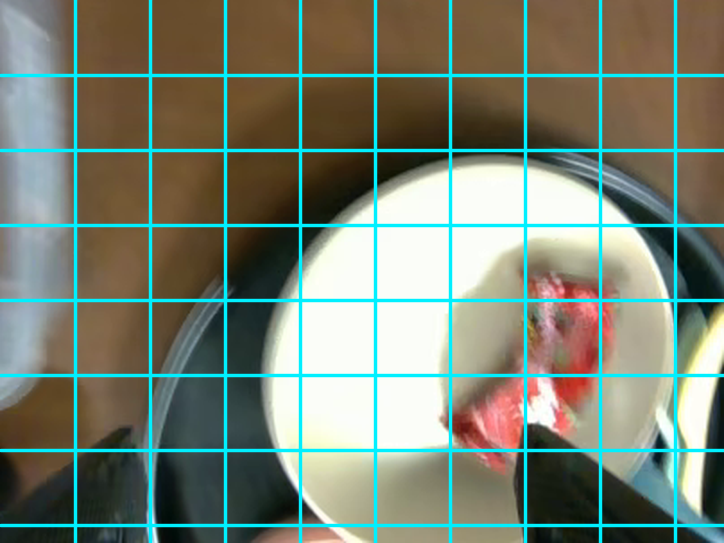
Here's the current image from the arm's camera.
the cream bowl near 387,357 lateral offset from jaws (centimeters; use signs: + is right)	+3
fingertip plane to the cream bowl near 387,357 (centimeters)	19
